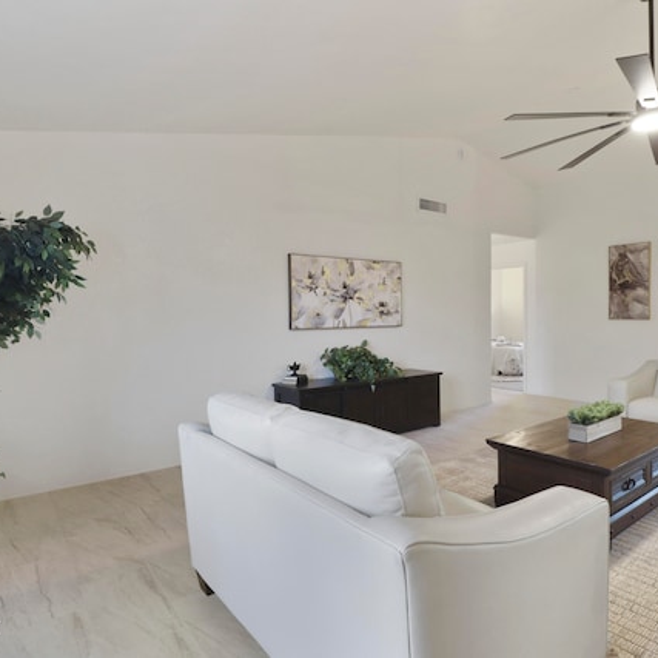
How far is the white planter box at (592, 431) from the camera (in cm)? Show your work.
Edge pixels: (567, 434), (622, 426)
Actual size: about 32.8 cm
Size in pixels = sqrt((622 - 567)^2 + (434 - 426)^2) = 56 px
Focal length: about 490 px
Depth = focal length * actual size / size in pixels = 490 * 32.8 / 56 = 287.0 cm
